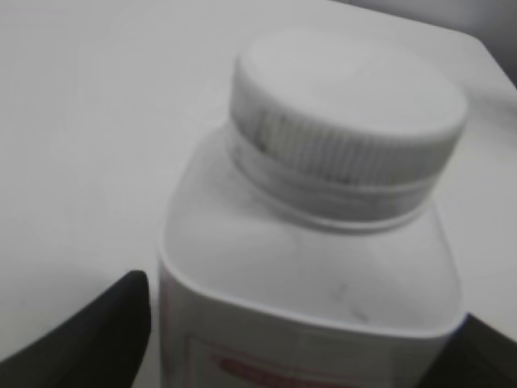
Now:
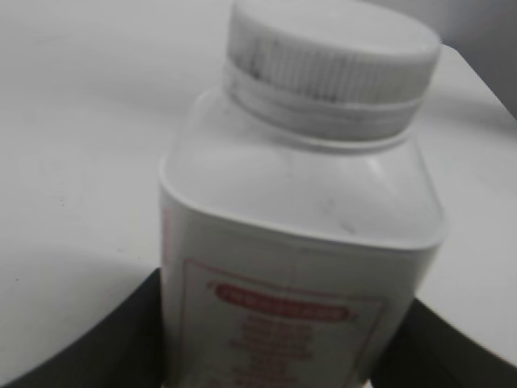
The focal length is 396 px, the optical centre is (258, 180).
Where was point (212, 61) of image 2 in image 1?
[227, 61]
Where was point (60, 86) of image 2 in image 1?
[73, 91]
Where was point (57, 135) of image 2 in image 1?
[70, 144]
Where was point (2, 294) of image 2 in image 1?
[13, 318]
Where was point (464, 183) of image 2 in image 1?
[484, 196]
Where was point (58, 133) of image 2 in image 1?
[70, 142]
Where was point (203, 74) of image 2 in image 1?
[218, 76]
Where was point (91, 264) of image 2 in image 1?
[101, 286]
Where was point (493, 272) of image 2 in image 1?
[513, 295]
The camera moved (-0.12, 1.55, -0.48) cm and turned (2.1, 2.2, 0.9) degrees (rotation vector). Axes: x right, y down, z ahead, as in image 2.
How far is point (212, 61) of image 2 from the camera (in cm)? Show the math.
Same point in image 1: (227, 61)
Lens distortion: small
Without the rotation = (227, 61) rotated by (-2.1, -2.2, -0.9) degrees = (210, 77)
Shift in y = 77 - 61 = 16 px
Pixels from centre = 77 - 180 = -103 px
Depth = (focal length · move down - pixels from centre · move ahead) / shift = (396 · 1.55 - (-103) · (-0.48)) / 16 = (613.8 - 49.44) / 16 = 564.36 / 16 = 35.3 cm
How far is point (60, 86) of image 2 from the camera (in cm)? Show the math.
Same point in image 1: (73, 91)
Lens distortion: small
Without the rotation = (73, 91) rotated by (-2.1, -2.2, -0.9) degrees = (54, 108)
Shift in y = 108 - 86 = 22 px
Pixels from centre = 108 - 180 = -72 px
Depth = (focal length · move down - pixels from centre · move ahead) / shift = (396 · 1.55 - (-72) · (-0.48)) / 22 = (613.8 - 34.56) / 22 = 579.24 / 22 = 26.3 cm
